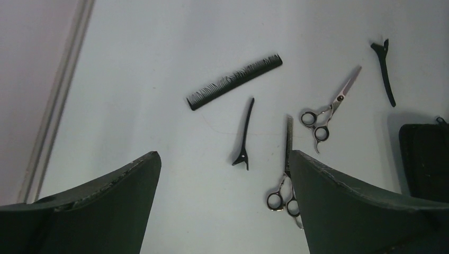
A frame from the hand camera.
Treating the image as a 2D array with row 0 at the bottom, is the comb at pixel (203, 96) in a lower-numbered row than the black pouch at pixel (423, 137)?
no
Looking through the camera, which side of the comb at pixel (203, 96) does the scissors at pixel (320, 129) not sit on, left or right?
left
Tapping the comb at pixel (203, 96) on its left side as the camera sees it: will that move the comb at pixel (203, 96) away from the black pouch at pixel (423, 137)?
no
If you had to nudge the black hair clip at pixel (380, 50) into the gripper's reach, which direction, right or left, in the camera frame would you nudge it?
left
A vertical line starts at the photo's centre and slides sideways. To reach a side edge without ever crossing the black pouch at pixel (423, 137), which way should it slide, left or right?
left
